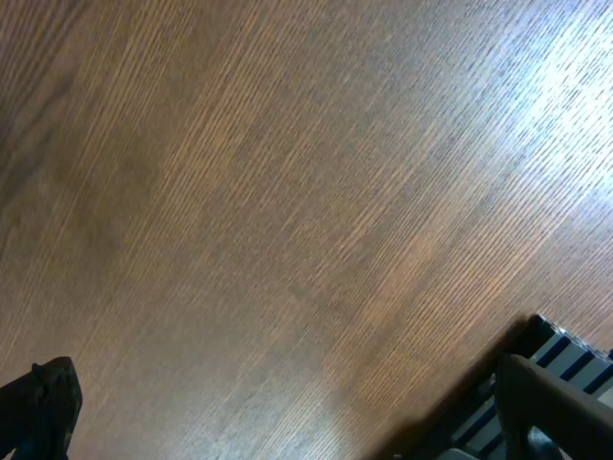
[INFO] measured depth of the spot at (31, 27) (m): 0.21
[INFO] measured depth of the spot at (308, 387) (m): 0.30
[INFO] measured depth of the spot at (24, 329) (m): 0.27
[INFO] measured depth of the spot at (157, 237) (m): 0.25
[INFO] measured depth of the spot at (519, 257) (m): 0.27
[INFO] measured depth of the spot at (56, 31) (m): 0.21
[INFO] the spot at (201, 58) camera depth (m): 0.22
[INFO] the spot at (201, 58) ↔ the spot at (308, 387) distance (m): 0.23
